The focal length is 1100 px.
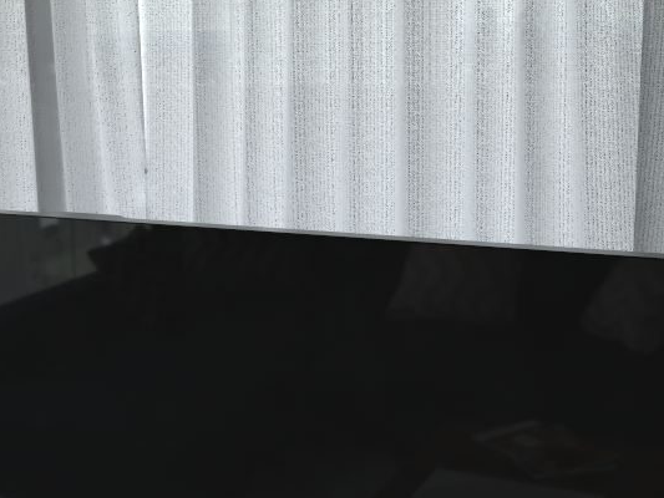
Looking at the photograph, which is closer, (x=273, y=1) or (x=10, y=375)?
(x=10, y=375)

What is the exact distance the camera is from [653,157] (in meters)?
2.07

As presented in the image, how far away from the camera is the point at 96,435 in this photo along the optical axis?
1027mm

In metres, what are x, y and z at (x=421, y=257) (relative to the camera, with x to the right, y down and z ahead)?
(0.07, 0.01, 0.87)

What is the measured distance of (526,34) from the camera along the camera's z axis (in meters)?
2.10

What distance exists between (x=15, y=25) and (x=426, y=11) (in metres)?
1.07

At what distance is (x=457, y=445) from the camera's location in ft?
2.89

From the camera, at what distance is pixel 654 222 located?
209cm

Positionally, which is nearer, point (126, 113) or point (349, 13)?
point (349, 13)

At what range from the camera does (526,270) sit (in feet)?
2.74

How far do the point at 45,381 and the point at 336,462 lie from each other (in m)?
0.30

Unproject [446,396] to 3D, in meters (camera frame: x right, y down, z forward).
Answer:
(0.09, 0.12, 0.88)

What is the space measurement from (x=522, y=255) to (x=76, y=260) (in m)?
0.41

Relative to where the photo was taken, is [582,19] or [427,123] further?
[427,123]

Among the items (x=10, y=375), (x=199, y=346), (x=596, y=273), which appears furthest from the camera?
(x=10, y=375)

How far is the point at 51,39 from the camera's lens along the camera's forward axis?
2616mm

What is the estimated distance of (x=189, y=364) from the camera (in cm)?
97

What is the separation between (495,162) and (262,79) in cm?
54

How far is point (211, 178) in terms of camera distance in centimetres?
245

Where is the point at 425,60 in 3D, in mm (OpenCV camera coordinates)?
(185, -376, 2213)

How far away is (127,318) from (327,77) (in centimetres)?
144

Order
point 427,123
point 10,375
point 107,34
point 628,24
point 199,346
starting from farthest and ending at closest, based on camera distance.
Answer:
point 107,34
point 427,123
point 628,24
point 10,375
point 199,346

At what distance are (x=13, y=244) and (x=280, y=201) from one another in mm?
1464
